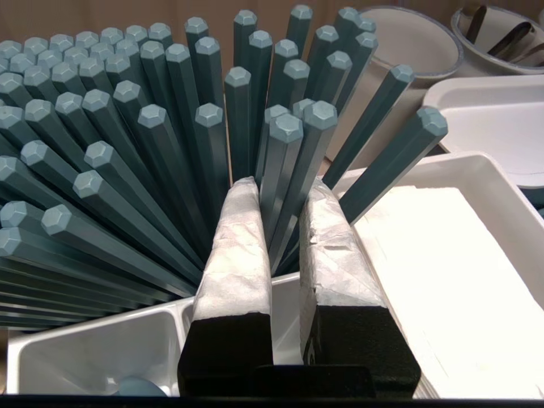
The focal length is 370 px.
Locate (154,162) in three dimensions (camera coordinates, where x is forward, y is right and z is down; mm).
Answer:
(105, -34, -12)

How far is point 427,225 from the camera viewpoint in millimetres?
224

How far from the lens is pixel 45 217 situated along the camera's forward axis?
0.08 meters

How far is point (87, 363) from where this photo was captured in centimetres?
17.2

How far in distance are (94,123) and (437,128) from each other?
0.296 feet

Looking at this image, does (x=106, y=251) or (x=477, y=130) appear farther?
(x=477, y=130)

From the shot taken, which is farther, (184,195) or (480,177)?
(480,177)

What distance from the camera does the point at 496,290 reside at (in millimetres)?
207

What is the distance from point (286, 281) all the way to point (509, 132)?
0.26 meters

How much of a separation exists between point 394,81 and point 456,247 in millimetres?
141

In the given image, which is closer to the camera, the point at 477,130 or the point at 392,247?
the point at 392,247

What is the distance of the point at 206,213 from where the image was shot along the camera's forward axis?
13.2 centimetres

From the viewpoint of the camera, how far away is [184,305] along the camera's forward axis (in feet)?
0.53

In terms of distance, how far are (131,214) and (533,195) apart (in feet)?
0.96

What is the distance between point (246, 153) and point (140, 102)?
0.118 feet

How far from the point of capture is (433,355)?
16.8cm

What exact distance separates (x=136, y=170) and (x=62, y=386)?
132mm

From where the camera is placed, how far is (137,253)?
0.12 metres

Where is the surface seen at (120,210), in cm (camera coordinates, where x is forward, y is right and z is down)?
(9.6, -4.0, 0.2)

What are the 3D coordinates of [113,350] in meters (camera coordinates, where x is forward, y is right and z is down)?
(0.171, -0.076, 0.070)

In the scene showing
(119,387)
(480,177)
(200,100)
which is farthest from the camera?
(480,177)

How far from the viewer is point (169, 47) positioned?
0.327 feet

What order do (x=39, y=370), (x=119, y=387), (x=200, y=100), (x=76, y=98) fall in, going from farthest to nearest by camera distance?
(x=119, y=387) → (x=39, y=370) → (x=200, y=100) → (x=76, y=98)
